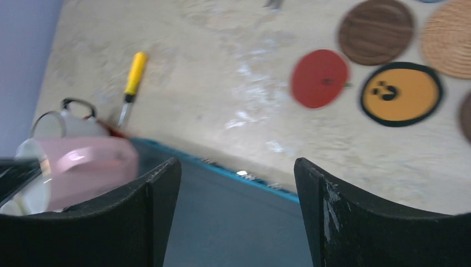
If this photo were printed on thin paper, held up to a light and viewed from the back, on which side would the pink cup be: left or right? Return JSON.

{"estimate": "right"}

Suppose the picture is drawn on a screen starting at its top row. Which shows up first, the pink cup or the black handle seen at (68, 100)? Return JSON.

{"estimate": "the black handle"}

When listing objects in order starting from the image's left edge, does the black handle come after or before the gripper? Return JSON.

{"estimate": "before"}

Would a stick that only spans the distance from the camera to the pink cup be long enough to touch the black handle from the camera? Return JSON.

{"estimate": "no"}

